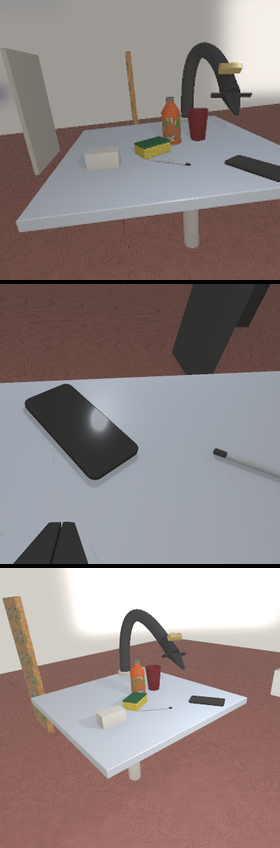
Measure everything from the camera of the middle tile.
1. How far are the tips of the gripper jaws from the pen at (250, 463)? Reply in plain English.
Around 249 mm, I'd say.
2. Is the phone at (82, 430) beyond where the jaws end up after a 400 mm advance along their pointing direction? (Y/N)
N.
